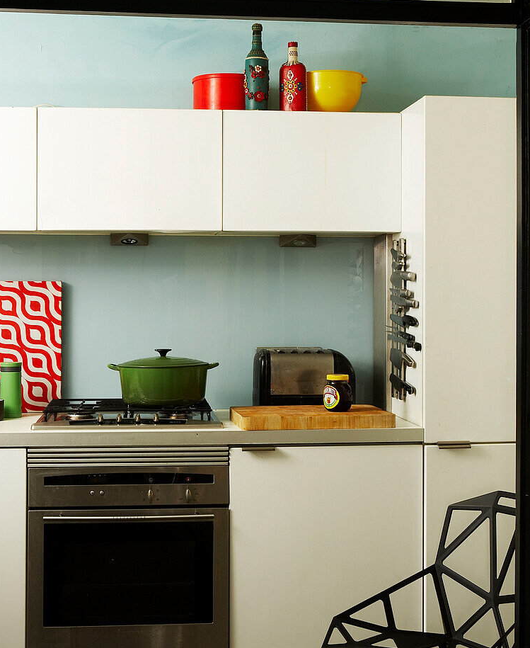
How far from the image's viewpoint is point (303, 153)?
8.72 ft

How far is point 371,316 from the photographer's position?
10.0 ft

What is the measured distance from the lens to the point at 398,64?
10.0 ft

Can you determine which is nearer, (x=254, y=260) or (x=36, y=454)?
(x=36, y=454)

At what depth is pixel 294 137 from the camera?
105 inches

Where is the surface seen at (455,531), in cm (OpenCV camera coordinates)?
(60, 65, 246)

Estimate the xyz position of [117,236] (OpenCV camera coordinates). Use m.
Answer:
(-0.55, -0.33, 2.90)

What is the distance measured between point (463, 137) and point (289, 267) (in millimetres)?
853

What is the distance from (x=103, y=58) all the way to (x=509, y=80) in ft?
5.24

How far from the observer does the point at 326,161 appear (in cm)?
267

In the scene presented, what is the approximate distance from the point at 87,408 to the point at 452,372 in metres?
1.23

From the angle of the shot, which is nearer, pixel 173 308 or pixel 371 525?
pixel 371 525

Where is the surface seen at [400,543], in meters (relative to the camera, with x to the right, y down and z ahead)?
(0.43, 0.70, 2.49)

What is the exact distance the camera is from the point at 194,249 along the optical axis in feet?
9.78

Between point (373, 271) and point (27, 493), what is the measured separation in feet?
4.96

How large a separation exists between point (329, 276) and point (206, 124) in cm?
78

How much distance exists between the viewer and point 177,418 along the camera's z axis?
2.52m

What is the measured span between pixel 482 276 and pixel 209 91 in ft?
3.76

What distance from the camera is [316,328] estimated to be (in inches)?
119

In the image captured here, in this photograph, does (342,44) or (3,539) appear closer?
(3,539)

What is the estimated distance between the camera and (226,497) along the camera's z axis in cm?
244
